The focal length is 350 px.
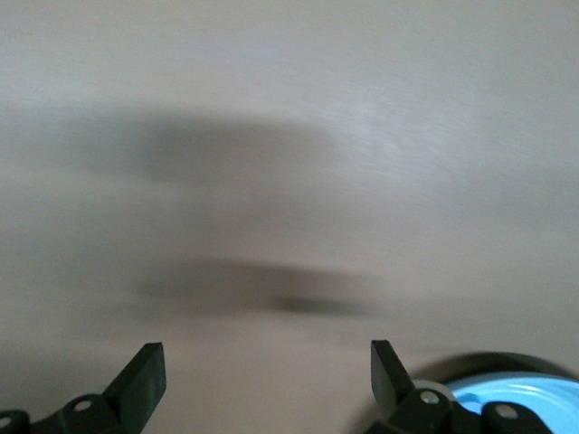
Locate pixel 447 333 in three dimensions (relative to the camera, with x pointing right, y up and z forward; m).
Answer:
(0.097, -0.071, 0.216)

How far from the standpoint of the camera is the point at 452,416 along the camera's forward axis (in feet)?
0.320

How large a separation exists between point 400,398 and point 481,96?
15.7 cm

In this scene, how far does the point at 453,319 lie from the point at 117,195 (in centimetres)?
21.4

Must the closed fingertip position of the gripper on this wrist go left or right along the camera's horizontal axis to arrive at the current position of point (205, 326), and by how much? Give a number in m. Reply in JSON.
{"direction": "left", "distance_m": 0.043}

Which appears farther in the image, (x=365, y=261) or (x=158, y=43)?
(x=365, y=261)

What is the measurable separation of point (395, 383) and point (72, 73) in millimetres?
211

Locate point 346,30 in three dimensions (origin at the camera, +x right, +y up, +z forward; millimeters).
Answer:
(28, 96, 178)

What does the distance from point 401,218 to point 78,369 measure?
225 mm

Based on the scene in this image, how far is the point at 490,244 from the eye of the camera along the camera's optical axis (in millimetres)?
204

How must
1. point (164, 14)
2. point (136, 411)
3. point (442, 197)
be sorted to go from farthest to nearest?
1. point (442, 197)
2. point (164, 14)
3. point (136, 411)

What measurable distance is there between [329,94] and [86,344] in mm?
212

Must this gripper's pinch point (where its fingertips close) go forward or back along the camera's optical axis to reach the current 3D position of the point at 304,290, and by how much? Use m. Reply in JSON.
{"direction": "forward", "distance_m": 0.048}

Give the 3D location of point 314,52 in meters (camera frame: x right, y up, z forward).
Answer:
(0.012, 0.086, 0.180)

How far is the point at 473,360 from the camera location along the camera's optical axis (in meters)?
0.220

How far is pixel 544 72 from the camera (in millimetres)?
181

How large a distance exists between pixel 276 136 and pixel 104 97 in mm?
95

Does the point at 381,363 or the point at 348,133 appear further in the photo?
the point at 348,133

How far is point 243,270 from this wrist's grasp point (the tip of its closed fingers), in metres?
0.056

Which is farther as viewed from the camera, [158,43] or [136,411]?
[158,43]

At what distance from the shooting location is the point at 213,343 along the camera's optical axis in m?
0.220

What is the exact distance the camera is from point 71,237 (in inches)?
8.06

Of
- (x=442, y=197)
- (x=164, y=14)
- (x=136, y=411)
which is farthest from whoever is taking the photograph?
(x=442, y=197)

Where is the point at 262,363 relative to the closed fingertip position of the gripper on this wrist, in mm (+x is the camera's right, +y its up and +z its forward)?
(-8, -33, 59)

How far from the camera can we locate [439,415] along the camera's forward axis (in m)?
0.096

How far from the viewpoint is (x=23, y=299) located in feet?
0.702

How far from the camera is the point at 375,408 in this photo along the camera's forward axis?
0.753 ft
